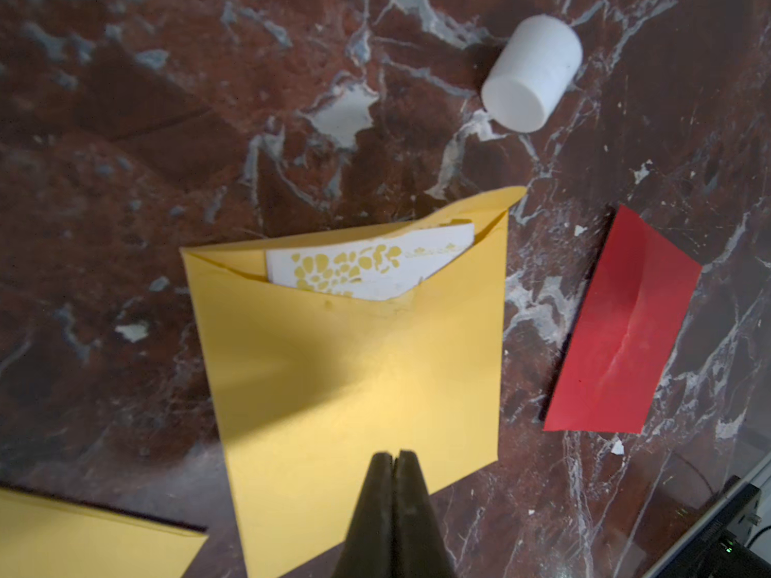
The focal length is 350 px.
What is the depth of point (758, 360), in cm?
31.9
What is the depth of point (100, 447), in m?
0.089
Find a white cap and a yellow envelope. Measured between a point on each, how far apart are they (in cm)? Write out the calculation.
White cap: at (539, 62), depth ≈ 10.4 cm
Yellow envelope: at (52, 551), depth ≈ 8.8 cm
Offset across the image ≈ 18.1 cm
Depth offset = 10.4 - 8.8 = 1.6 cm
Distance = √(offset across the image² + depth offset²) = √(18.1² + 1.6²) = 18.2 cm
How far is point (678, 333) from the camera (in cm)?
22.8
